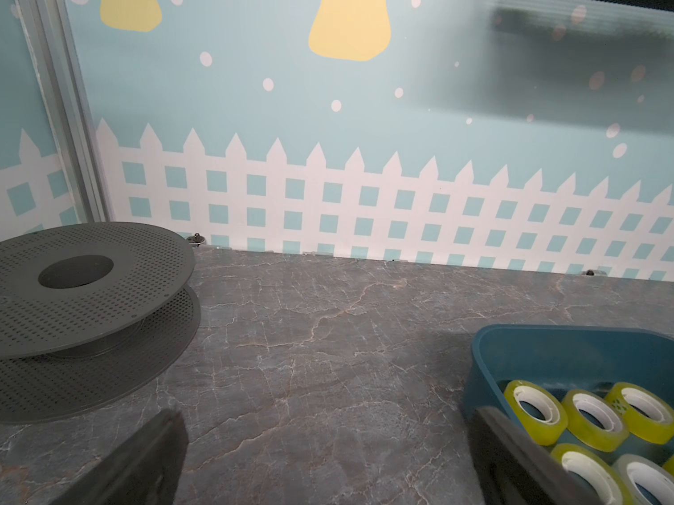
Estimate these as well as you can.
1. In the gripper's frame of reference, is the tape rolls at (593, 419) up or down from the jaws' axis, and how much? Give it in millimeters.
down by 166 mm
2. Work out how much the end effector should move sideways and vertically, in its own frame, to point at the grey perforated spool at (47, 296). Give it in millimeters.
left by 221 mm, down by 46 mm
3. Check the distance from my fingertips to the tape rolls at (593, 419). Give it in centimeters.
33.1 cm
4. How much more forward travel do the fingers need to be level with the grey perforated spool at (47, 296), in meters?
0.139 m
